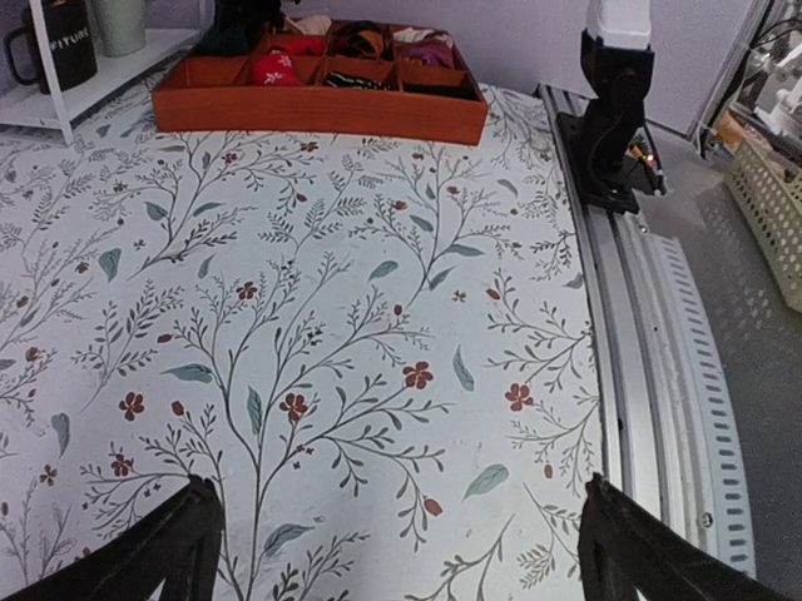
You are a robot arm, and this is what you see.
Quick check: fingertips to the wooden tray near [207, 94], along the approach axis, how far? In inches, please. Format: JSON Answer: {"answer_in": 13.2}
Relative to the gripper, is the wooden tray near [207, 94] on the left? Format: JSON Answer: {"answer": true}
